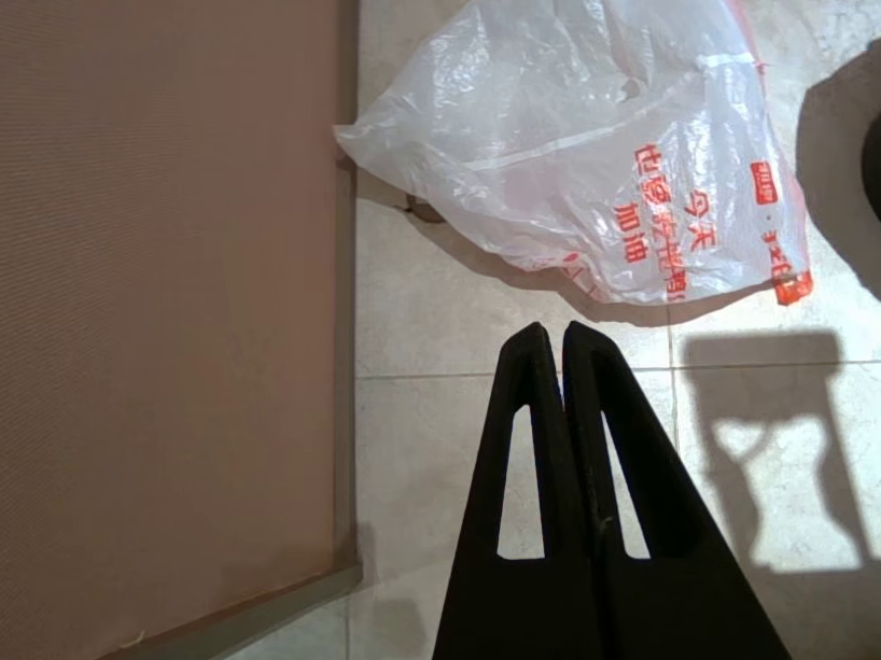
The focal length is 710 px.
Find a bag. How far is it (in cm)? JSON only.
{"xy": [567, 123], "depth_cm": 65.0}
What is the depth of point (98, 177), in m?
0.320
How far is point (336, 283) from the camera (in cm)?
63.5
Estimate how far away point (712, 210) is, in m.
0.569
